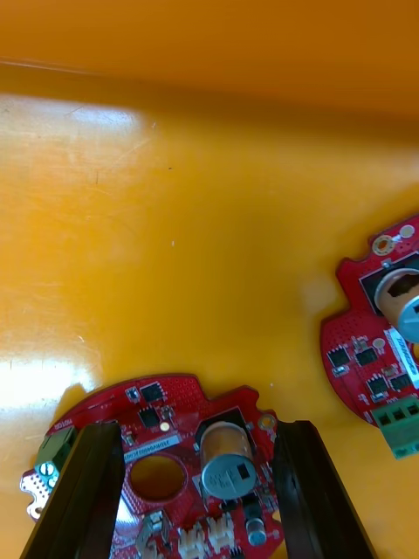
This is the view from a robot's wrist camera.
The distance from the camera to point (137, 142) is 8.6 cm.
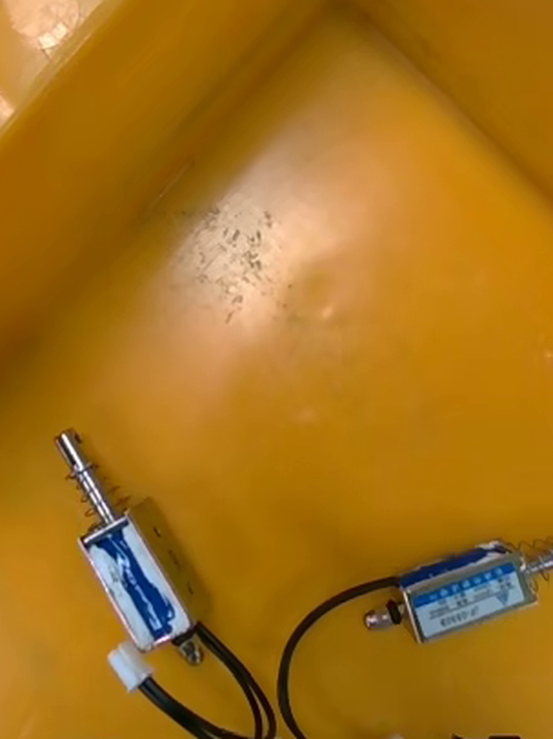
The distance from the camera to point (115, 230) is 16.6 cm.
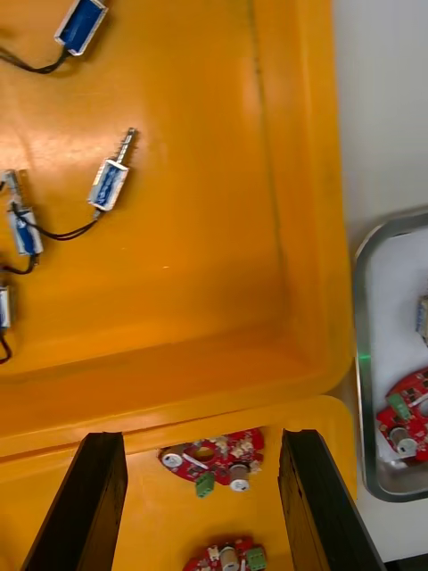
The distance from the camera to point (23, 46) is 20.4 cm.
